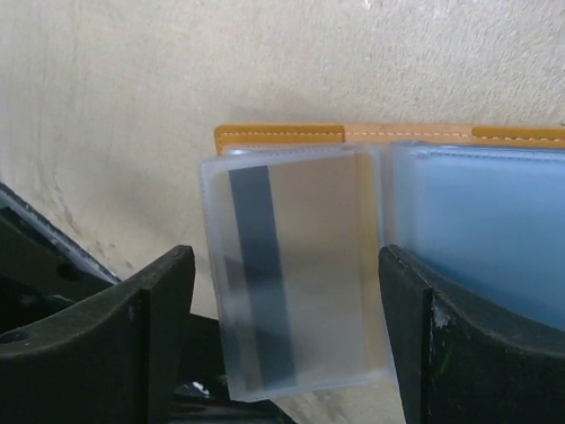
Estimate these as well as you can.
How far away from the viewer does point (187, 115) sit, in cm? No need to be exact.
21cm.

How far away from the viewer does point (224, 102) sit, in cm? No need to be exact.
19cm.

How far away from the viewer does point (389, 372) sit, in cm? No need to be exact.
16cm.

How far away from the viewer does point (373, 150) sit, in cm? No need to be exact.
14cm.

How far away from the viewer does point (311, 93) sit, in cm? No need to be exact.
16cm.

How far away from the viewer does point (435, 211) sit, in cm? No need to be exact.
13cm.

